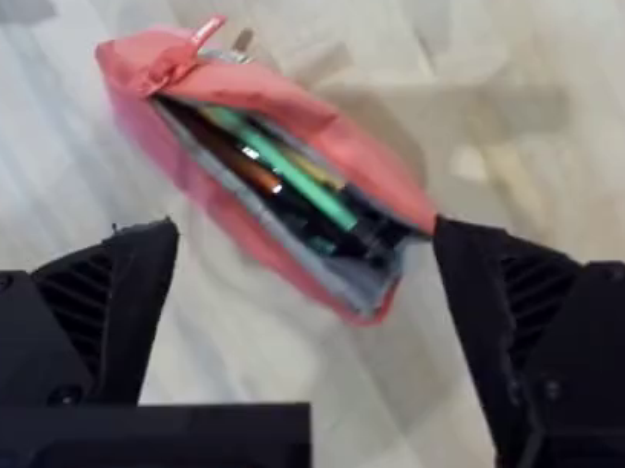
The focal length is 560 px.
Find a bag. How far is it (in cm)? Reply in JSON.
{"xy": [170, 80], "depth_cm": 28.3}
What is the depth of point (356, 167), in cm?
30.5
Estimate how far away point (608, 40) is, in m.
0.356
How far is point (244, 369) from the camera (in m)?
0.419
